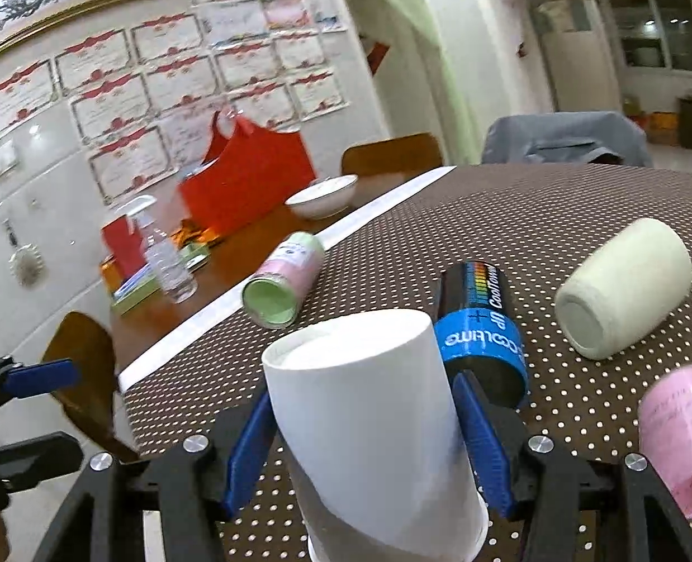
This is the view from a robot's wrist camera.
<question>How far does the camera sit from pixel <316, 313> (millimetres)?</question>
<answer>385 millimetres</answer>
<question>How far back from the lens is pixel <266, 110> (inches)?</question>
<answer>46.6 inches</answer>
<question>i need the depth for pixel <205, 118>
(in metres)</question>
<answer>1.028 metres</answer>
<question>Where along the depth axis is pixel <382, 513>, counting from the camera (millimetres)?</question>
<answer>75 millimetres</answer>
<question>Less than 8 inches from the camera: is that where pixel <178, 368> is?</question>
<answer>No</answer>
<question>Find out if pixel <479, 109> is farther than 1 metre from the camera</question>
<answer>Yes</answer>
